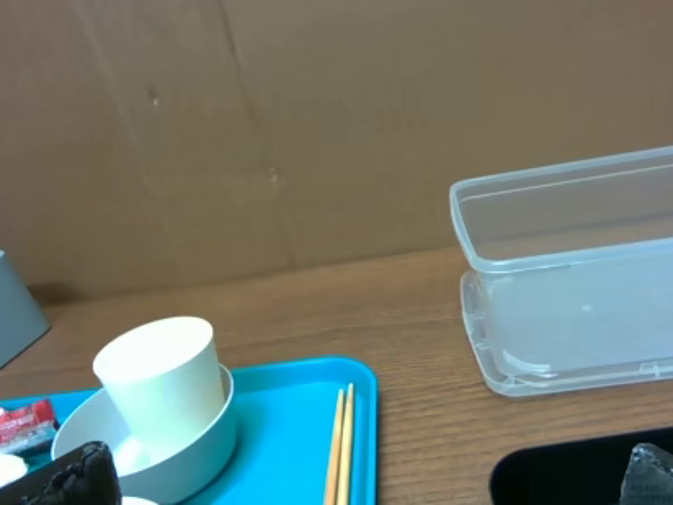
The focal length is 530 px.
Q: Left or right: which way must the jaws travel to line up with the cup at (155,366)?
A: Left.
Q: find the forward offset of the cup at (155,366) from the fingertips along the approach axis
I need it in cm.
A: Roughly 21.4 cm.
